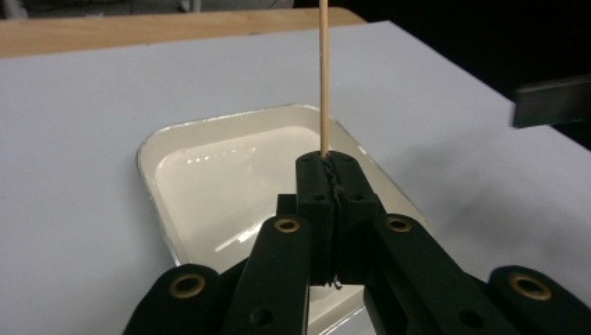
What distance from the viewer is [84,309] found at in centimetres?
13.5

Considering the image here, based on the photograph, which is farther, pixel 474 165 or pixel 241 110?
pixel 474 165

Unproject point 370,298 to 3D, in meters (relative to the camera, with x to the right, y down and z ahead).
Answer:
(0.019, 0.032, 0.075)

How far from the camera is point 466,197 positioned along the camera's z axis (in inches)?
10.14

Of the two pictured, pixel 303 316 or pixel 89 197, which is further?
pixel 89 197

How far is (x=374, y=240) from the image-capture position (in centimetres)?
7.1

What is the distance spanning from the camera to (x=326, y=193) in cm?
8.2

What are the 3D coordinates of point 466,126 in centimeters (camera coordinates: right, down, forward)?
(19.2, -4.7, 33.9)

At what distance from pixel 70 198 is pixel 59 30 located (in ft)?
0.743

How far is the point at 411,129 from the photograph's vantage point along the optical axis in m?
0.305

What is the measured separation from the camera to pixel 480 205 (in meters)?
0.255

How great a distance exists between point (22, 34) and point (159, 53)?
0.410 feet

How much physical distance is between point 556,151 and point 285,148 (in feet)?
1.124

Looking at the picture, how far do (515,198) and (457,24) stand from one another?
62.5cm

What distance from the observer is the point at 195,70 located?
0.276 meters

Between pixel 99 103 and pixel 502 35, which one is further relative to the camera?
pixel 502 35

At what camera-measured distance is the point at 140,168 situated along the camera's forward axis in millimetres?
168
